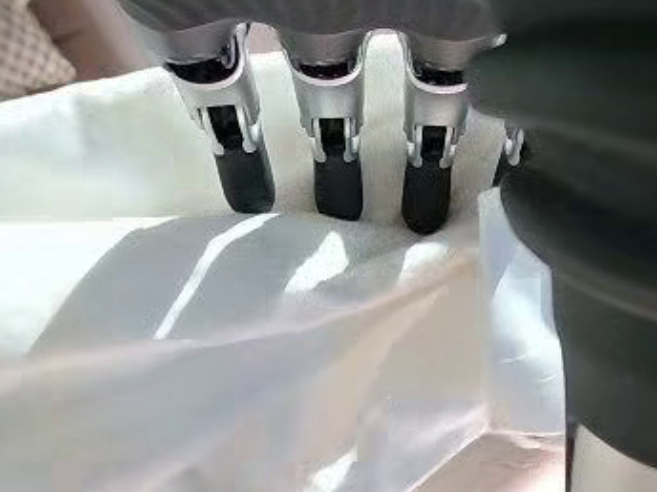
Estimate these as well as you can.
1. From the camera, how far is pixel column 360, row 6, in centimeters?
It's 8.4 centimeters away.
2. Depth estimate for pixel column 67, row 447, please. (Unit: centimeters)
I'd estimate 12.1 centimeters.
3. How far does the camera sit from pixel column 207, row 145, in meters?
Roughly 0.146 meters from the viewpoint.
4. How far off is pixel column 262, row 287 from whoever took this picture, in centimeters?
I'd estimate 13.1 centimeters.
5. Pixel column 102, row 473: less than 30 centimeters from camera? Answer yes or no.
Yes.
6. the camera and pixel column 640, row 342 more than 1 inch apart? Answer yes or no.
Yes.
